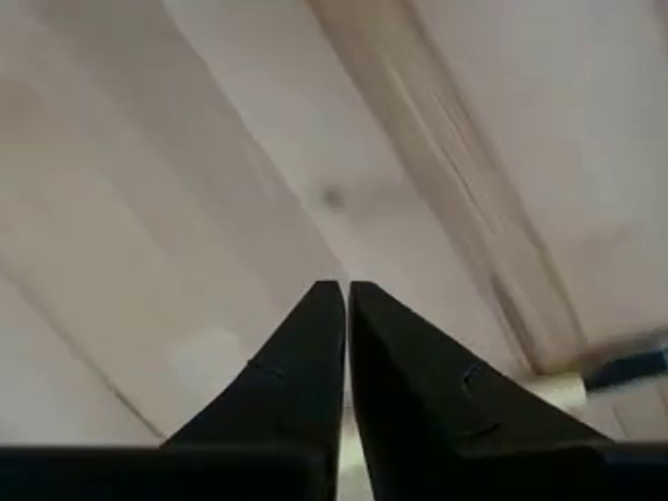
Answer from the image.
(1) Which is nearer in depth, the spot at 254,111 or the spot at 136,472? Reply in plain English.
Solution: Comparing the spot at 254,111 and the spot at 136,472, the smaller distance from the camera belongs to the spot at 136,472.
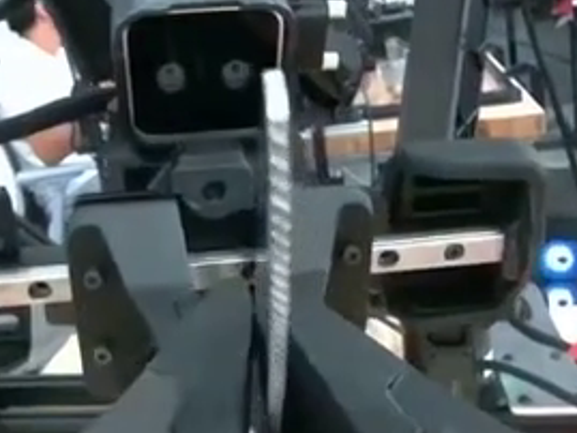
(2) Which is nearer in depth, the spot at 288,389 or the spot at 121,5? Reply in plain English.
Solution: Comparing the spot at 288,389 and the spot at 121,5, the smaller distance from the camera belongs to the spot at 288,389.
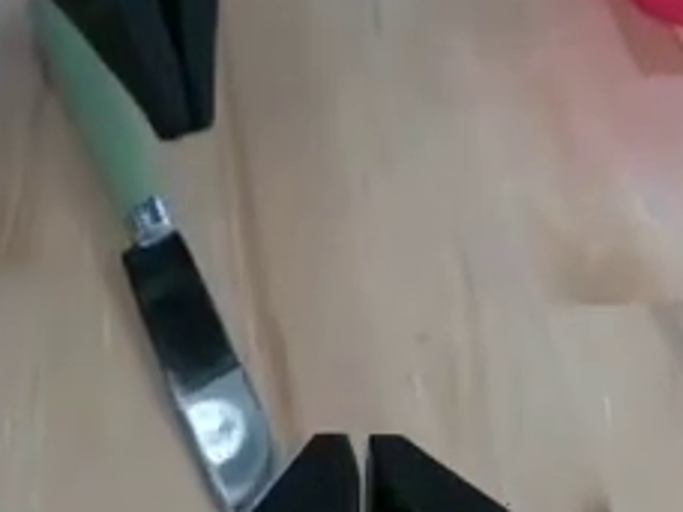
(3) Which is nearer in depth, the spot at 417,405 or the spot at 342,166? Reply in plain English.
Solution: Comparing the spot at 417,405 and the spot at 342,166, the smaller distance from the camera belongs to the spot at 417,405.
